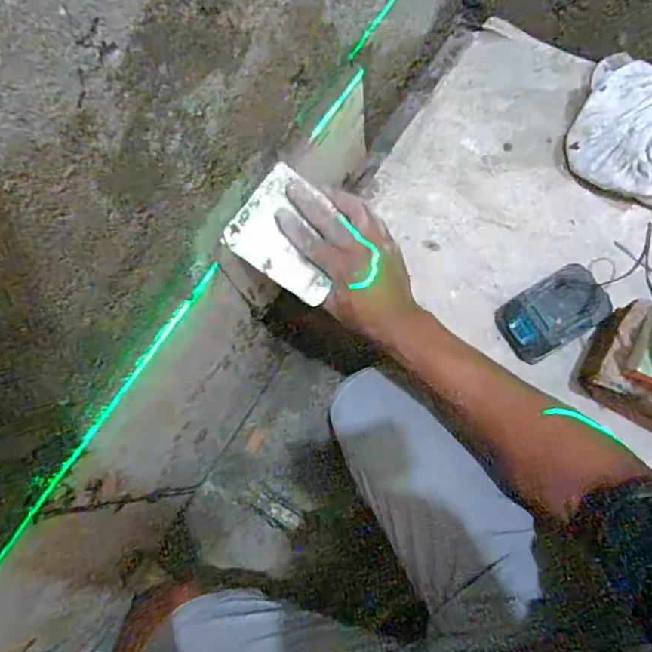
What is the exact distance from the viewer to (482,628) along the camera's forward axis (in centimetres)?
47.4

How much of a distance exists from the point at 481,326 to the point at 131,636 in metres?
0.591

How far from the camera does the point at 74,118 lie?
30.0 cm

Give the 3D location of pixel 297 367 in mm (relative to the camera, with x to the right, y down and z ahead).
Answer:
(-38, 67, 845)

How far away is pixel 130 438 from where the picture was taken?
0.534 meters

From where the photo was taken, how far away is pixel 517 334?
1.787 feet

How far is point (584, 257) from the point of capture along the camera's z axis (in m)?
0.592

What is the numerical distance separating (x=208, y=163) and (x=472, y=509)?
40.0cm

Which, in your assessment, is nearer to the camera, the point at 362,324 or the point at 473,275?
the point at 362,324

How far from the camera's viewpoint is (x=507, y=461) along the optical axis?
18.59 inches

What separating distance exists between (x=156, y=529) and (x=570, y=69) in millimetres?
863

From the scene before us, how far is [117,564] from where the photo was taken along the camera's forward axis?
71.2 cm

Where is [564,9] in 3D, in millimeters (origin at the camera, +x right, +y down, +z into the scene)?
(317, -416, 640)

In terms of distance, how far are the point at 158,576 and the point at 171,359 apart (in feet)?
1.307

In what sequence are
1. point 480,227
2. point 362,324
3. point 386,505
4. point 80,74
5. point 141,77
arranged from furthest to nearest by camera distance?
point 480,227 → point 386,505 → point 362,324 → point 141,77 → point 80,74

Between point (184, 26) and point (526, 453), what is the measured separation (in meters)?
0.426

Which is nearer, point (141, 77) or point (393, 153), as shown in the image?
point (141, 77)

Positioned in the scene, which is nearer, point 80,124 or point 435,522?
point 80,124

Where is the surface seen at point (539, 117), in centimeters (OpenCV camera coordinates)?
(28.8, -27.7, 65.2)

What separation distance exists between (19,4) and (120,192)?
0.418 ft

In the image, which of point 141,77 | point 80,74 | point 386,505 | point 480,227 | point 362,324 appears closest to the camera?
point 80,74

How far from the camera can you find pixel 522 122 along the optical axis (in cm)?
65.4

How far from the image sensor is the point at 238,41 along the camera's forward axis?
14.96 inches
